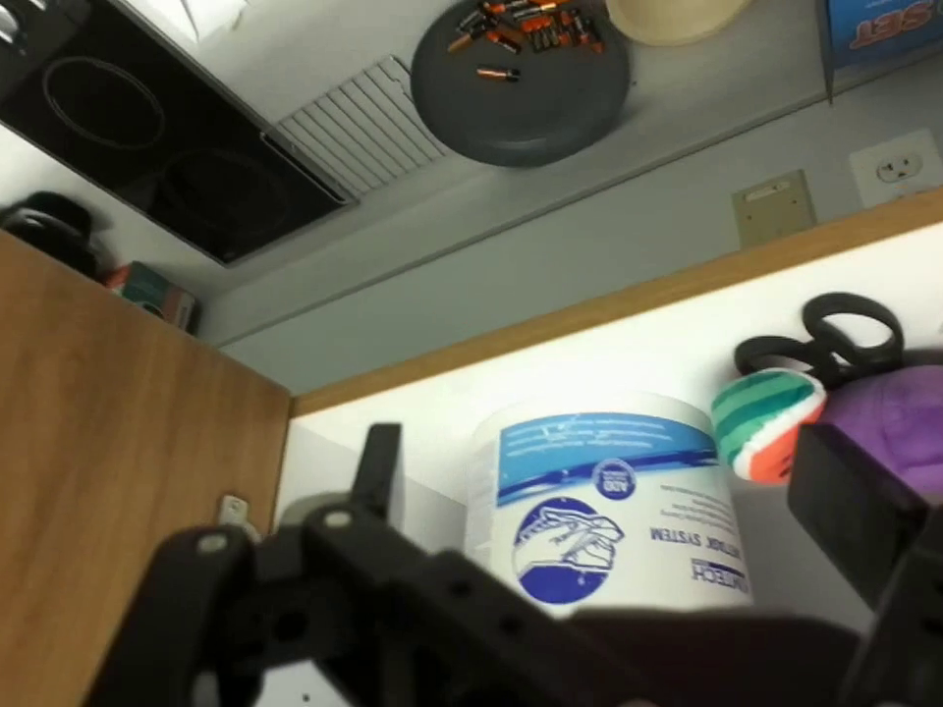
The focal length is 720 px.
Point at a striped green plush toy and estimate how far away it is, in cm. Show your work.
Position in the image: (762, 417)
Endpoints: (732, 471), (787, 368)
Size in the image = √((787 - 732)² + (471 - 368)²) = 117 px
True size ≈ 6.3 cm
Depth = focal length × true size / size in the image = 720 × 6.3 / 117 = 38.8 cm
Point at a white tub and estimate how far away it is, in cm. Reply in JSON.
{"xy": [613, 515], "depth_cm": 38.6}
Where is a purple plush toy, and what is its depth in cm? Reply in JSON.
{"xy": [918, 431], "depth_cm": 34.7}
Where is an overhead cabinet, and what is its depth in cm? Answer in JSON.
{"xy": [657, 292], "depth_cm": 35.3}
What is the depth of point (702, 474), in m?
0.413
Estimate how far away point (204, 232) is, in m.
1.152
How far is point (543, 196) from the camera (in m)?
0.942
